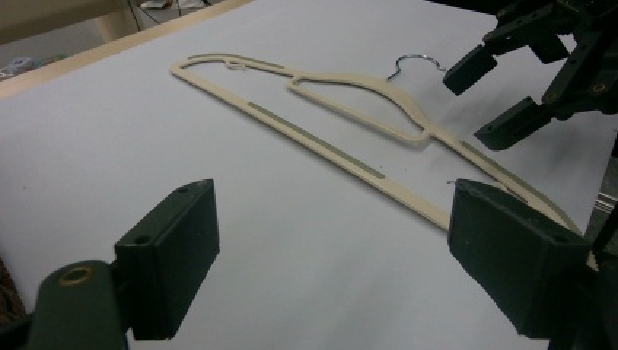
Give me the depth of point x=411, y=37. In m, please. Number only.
0.41
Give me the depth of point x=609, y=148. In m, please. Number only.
0.26
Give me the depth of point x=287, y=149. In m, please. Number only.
0.27
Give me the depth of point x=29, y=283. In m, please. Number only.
0.19
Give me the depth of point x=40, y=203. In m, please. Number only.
0.23
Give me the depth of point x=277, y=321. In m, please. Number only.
0.17
